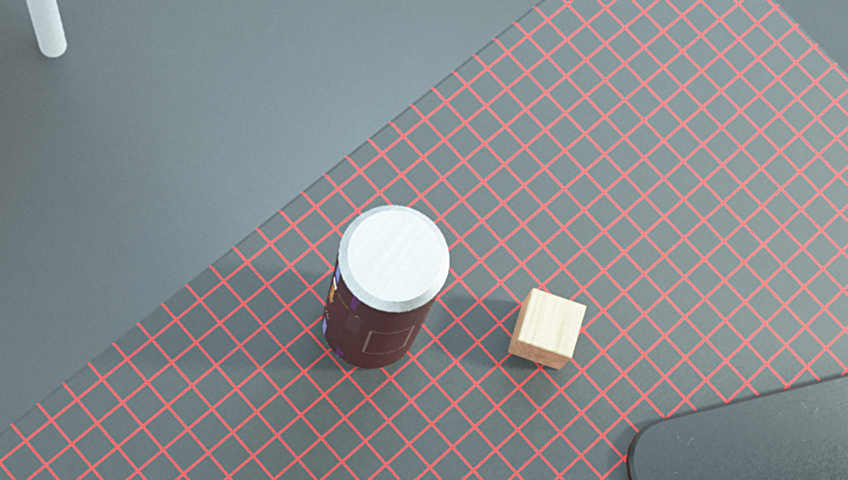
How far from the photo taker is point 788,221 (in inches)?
34.36

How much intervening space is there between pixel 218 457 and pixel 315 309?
0.098m

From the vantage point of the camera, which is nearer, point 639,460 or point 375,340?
point 375,340

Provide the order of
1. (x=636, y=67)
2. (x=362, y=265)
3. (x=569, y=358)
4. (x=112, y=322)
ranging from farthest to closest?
(x=112, y=322)
(x=636, y=67)
(x=569, y=358)
(x=362, y=265)

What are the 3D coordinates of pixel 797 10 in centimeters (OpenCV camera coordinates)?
(43.5, -26.8, 170.8)

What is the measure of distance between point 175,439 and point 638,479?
0.253 m

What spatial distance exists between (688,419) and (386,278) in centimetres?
22.4

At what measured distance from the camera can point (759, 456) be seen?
2.679ft

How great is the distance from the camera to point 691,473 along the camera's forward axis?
0.809 metres

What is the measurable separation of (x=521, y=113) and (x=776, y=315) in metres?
0.191

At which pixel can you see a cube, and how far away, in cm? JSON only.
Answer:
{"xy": [546, 329], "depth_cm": 80.1}

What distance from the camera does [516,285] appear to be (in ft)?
2.753

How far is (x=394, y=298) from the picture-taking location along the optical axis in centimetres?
68.8

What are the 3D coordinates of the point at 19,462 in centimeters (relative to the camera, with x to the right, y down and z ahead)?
(-21.4, 11.8, 77.5)

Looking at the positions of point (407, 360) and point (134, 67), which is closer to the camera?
point (407, 360)

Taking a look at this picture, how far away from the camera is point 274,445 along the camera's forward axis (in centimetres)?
79.4

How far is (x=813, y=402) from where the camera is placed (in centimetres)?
83.0

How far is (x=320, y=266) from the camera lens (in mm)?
828
